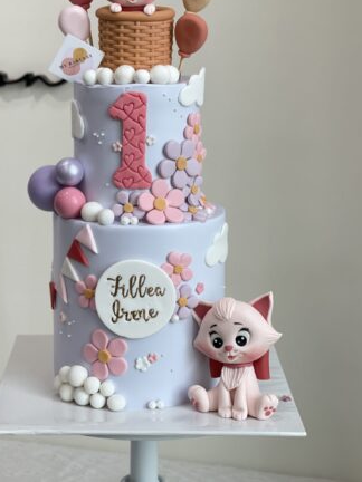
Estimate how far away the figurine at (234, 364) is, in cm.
110.6
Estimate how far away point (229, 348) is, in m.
1.07
